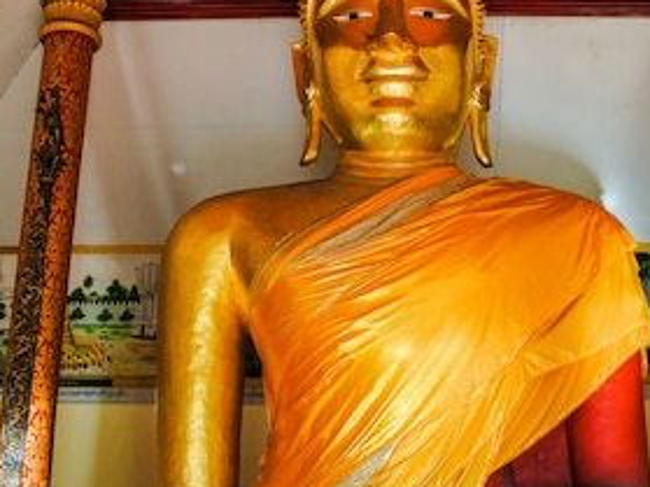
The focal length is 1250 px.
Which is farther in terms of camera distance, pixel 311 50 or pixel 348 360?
pixel 311 50

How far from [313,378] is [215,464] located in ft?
1.25

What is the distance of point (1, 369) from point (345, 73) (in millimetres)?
2040

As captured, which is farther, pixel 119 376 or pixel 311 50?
pixel 119 376

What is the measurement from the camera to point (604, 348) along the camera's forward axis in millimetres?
3653

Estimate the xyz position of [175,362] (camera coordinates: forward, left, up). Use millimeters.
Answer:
(3817, 450, -360)

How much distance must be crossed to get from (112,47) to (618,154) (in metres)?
2.08

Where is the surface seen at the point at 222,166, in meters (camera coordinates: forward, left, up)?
(5.22, 0.43, 0.32)

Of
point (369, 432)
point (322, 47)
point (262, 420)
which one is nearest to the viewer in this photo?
point (369, 432)

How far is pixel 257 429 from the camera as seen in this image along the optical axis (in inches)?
198

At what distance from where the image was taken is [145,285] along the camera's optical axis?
5258mm

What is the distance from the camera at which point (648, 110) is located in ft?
16.2

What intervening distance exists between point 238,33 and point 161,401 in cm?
168

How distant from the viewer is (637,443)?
361cm

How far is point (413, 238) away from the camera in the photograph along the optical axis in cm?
376

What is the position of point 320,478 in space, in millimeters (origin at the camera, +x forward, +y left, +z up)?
(3475, 11, -652)

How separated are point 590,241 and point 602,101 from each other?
134 cm

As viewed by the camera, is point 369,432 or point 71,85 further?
point 71,85

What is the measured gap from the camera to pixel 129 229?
5.27 m

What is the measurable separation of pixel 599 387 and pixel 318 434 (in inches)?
33.1

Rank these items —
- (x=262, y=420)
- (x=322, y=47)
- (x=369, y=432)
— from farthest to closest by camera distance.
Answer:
(x=262, y=420)
(x=322, y=47)
(x=369, y=432)

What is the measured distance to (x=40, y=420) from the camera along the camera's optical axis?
3961 millimetres

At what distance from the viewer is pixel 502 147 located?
202 inches
